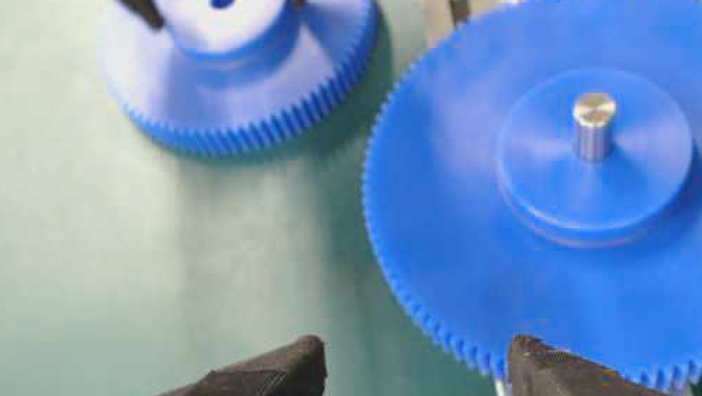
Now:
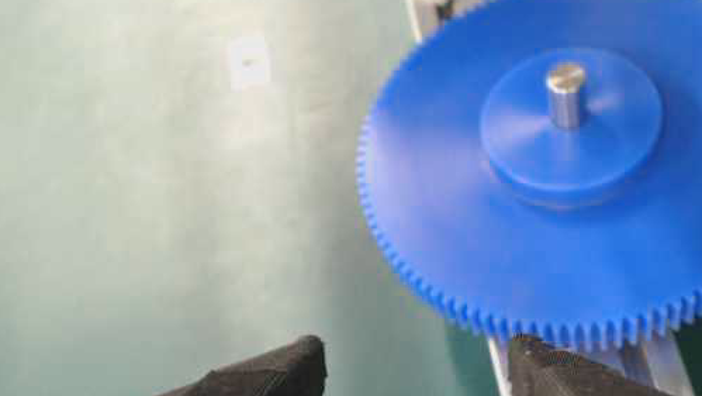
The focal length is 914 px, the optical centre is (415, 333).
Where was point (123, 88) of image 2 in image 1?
[112, 63]
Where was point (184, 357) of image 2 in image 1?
[168, 365]
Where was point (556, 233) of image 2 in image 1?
[572, 273]
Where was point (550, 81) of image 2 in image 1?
[578, 111]
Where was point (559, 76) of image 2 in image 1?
[587, 107]
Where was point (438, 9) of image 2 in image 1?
[450, 2]
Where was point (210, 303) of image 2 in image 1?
[197, 309]
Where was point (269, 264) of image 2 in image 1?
[261, 270]
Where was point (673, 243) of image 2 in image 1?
[695, 294]
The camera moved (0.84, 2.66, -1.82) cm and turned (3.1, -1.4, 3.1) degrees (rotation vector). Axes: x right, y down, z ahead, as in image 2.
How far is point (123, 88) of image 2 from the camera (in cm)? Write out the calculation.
In image 1: (112, 63)
Lens distortion: small
With the camera's turn undone = (112, 63) rotated by (-3.1, 1.4, -3.1) degrees = (128, 134)
Disparity in y = 134 - 88 = 46 px
Pixels from centre = 134 - 333 = -199 px
Depth = (focal length × move down - pixels from centre × move ahead) / disparity = (914 × 2.66 - (-199) × (-1.82)) / 46 = (2431.24 - 362.18) / 46 = 2069.06 / 46 = 45.0 cm
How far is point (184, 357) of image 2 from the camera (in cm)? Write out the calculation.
In image 1: (168, 365)
Lens distortion: small
With the camera's turn undone = (168, 365) rotated by (-3.1, 1.4, -3.1) degrees = (194, 427)
Disparity in y = 427 - 357 = 70 px
Pixels from centre = 427 - 333 = 94 px
Depth = (focal length × move down - pixels from centre × move ahead) / disparity = (914 × 2.66 - 94 × (-1.82)) / 70 = (2431.24 - (-171.08)) / 70 = 2602.32 / 70 = 37.2 cm
